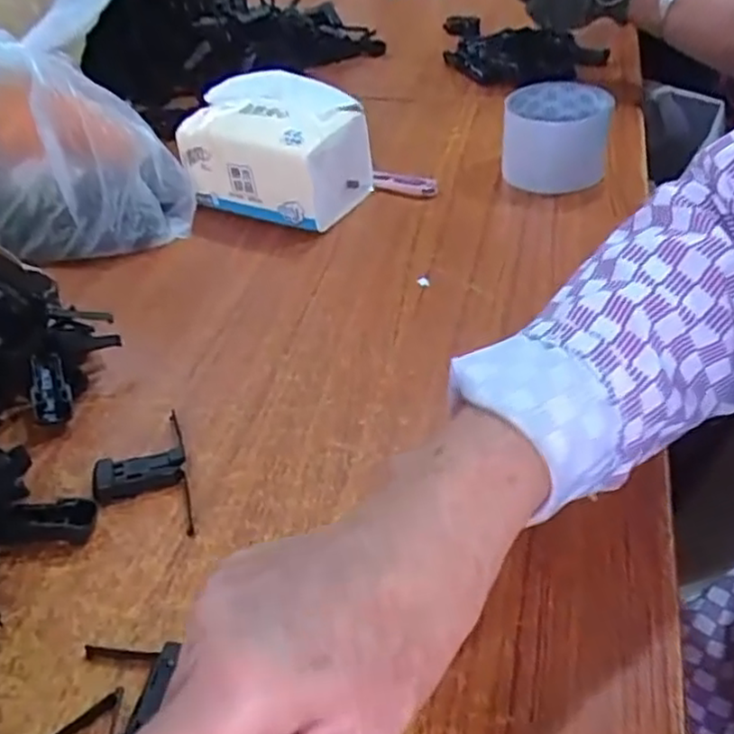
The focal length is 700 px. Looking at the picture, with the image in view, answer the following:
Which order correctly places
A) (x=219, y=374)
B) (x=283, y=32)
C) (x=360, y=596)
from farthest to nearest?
(x=283, y=32) → (x=219, y=374) → (x=360, y=596)

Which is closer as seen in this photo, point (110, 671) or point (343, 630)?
point (343, 630)

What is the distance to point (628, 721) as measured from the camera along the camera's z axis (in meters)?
0.267

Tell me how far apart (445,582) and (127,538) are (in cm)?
19.7

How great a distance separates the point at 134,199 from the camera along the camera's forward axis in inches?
20.96

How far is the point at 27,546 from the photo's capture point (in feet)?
1.137

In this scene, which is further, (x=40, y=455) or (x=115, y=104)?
(x=115, y=104)

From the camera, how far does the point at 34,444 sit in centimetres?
40.3

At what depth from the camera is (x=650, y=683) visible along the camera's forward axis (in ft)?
0.910

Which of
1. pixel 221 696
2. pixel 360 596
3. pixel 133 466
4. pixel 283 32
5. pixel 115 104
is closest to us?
pixel 221 696

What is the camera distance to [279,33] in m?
0.831

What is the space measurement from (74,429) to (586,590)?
0.953 ft

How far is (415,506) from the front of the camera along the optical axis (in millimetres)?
232

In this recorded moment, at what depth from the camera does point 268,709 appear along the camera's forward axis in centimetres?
18.9

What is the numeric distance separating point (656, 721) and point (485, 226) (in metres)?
0.362

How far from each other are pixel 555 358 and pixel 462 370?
0.115ft

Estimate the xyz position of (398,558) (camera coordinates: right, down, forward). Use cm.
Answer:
(1.0, 5.9, 21.7)

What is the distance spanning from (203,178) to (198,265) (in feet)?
0.267

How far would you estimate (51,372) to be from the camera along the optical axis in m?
0.419

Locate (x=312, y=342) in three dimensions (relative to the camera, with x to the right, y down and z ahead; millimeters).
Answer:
(-35, -16, 454)

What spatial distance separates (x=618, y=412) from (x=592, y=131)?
1.191 ft

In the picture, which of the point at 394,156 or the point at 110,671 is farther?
the point at 394,156

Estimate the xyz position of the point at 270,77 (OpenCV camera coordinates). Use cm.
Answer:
(-7.8, -23.4, 56.6)
